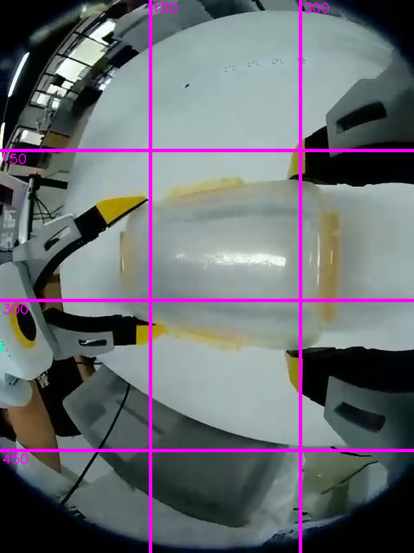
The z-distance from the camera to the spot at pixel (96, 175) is 32.6 centimetres.
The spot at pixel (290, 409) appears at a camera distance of 16.2 centimetres.
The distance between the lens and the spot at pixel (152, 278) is 15.1 centimetres.
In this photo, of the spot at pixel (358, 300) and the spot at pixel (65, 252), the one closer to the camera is the spot at pixel (65, 252).
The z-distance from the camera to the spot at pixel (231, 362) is 19.7 centimetres.
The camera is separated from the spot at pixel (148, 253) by 15.2 centimetres.
